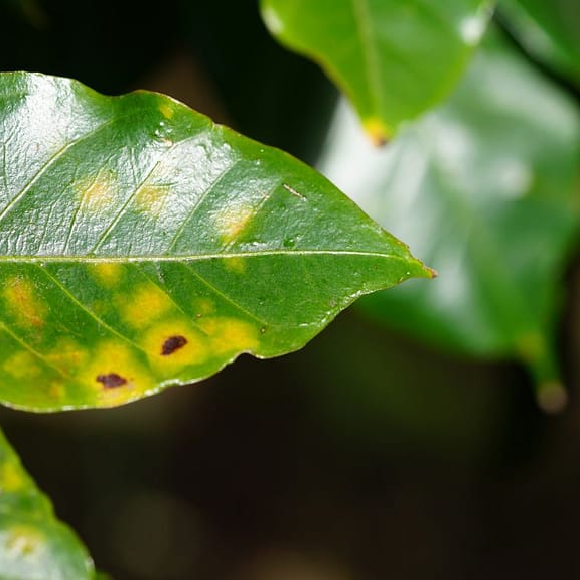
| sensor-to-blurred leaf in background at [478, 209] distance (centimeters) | 33.2 |
